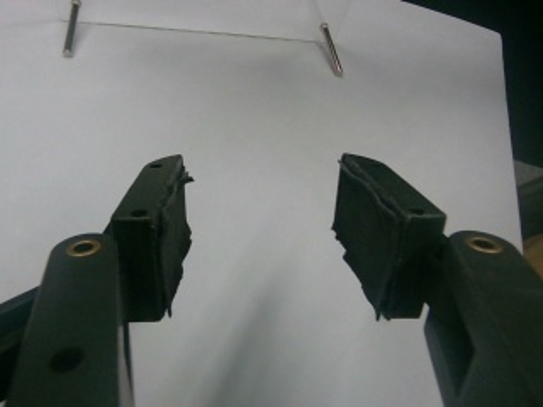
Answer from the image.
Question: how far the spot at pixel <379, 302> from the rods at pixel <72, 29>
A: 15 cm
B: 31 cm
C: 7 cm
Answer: B

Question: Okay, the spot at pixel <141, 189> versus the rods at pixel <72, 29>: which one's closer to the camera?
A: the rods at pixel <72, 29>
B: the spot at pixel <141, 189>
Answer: B

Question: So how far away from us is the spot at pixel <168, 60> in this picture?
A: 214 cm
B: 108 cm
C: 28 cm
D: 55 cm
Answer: C

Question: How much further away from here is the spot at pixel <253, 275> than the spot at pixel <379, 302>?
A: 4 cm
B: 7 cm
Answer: B

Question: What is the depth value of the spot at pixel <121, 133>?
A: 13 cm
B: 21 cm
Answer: B

